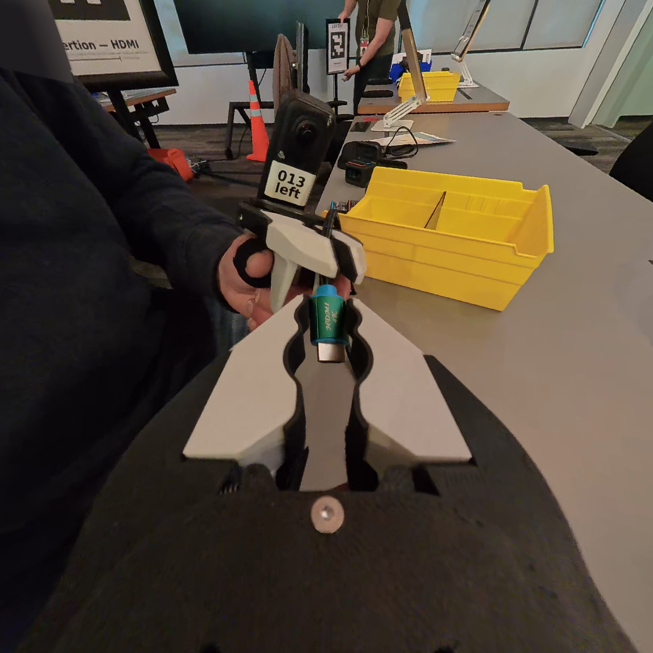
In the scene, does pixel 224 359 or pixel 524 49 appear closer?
pixel 224 359

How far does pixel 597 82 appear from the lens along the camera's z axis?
347.6 cm

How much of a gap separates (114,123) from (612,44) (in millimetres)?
5685

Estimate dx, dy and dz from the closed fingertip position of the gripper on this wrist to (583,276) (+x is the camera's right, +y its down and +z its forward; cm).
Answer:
(40.1, -6.3, 27.5)

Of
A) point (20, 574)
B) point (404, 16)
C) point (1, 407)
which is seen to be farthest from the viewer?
point (404, 16)

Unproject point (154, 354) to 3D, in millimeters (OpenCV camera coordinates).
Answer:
(-180, 29, 287)

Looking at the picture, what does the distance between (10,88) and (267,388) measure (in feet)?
1.060

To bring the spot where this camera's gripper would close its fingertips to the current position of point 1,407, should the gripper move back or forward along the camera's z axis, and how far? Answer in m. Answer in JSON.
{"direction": "forward", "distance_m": 0.019}

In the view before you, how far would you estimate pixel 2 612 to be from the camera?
19.5 centimetres

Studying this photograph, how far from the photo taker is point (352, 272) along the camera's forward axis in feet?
0.477

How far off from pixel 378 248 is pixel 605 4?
553.7 centimetres

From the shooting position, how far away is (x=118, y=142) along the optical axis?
315 mm

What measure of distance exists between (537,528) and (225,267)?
27.8cm

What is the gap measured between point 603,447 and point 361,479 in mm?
225

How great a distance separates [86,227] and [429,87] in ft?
5.885

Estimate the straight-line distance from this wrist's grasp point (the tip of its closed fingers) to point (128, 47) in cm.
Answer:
72.6

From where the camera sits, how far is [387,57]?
2165 mm

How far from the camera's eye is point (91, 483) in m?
0.219

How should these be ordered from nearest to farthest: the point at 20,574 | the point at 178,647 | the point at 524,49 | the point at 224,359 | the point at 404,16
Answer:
the point at 178,647 < the point at 224,359 < the point at 20,574 < the point at 404,16 < the point at 524,49

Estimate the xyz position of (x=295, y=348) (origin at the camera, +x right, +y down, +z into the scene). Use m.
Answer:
(-0.011, 0.008, 0.102)

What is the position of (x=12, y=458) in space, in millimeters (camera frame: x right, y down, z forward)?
(-201, 84, 175)

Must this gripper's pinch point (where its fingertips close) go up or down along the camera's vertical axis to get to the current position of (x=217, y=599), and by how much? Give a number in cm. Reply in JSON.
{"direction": "down", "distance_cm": 5.5}

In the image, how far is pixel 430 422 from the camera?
0.234 feet

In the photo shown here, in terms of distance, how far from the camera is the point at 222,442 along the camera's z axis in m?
0.066

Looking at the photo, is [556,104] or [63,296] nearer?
[63,296]

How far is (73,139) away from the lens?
0.279 metres

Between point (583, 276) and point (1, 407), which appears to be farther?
point (583, 276)
